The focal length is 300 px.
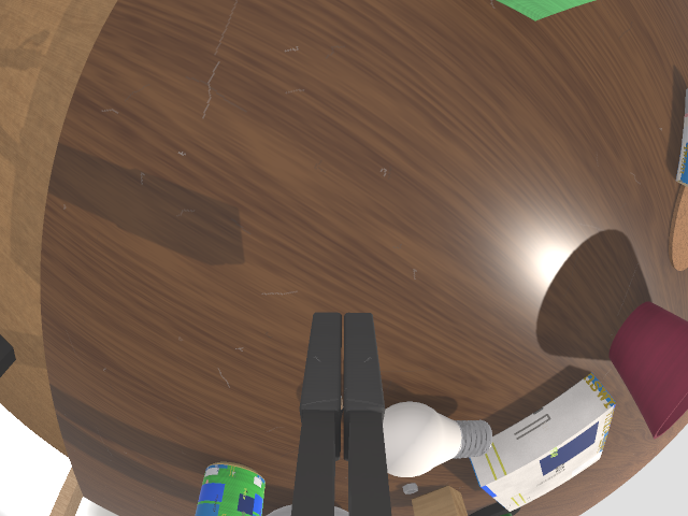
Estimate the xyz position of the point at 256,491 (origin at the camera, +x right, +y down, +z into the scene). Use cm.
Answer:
(-7.0, 18.6, 18.4)

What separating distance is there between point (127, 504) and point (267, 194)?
1.895 ft

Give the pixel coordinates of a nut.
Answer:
(410, 488)

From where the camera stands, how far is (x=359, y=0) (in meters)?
0.09

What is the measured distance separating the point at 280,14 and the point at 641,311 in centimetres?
29.8

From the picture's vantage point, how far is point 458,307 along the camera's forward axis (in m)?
0.14

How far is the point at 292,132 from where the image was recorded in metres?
0.11

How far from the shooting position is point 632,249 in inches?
5.40

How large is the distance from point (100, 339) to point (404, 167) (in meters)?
0.20

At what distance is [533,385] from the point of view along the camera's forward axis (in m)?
0.18

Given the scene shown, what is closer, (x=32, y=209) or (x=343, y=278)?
(x=343, y=278)

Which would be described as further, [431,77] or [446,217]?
[446,217]

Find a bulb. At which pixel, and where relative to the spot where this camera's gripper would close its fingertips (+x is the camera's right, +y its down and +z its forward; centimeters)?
[429, 439], offset (4.5, 6.6, 3.8)

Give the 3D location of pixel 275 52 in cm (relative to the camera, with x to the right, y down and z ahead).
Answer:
(-2.5, -7.6, 9.3)

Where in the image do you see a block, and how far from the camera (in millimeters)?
(440, 503), 226 millimeters

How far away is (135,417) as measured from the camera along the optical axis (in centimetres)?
17.5

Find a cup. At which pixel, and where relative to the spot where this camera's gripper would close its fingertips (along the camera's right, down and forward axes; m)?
(651, 364), offset (0.215, 0.047, 0.027)

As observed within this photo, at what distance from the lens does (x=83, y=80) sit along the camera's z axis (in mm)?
85

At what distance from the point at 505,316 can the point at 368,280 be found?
8.2cm

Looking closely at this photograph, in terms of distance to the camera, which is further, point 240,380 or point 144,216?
point 240,380

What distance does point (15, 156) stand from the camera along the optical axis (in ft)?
2.72

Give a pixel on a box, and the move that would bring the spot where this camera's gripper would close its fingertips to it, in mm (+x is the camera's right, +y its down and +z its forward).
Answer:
[547, 445], offset (157, 116, 68)
